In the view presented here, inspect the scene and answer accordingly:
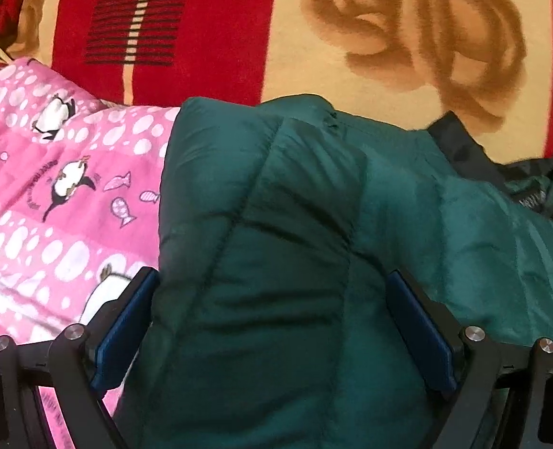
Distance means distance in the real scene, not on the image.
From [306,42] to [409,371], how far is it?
0.220m

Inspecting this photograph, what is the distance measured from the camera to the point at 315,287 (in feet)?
0.319

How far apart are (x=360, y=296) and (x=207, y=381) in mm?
61

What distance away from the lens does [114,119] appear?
0.210 m

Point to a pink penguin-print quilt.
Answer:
(15, 218)

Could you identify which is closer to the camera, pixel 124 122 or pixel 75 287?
pixel 75 287

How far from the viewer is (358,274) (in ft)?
0.354

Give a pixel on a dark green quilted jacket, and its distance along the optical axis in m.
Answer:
(302,266), 0.098 m

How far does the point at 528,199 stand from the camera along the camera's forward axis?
15.8cm

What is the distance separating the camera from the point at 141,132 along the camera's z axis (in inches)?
7.63

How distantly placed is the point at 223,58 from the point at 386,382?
0.241 metres

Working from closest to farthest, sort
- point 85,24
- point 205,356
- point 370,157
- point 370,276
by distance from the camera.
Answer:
point 205,356
point 370,276
point 370,157
point 85,24

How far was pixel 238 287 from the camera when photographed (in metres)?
0.089

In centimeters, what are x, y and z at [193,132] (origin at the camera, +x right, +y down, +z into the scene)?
(-3.7, -4.1, 12.3)

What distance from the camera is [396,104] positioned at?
0.199 metres

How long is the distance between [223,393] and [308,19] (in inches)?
9.34

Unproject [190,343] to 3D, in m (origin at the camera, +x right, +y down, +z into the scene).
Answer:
(-0.025, 0.036, 0.080)

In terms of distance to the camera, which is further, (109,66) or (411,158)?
(109,66)

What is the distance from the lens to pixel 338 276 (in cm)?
10.3
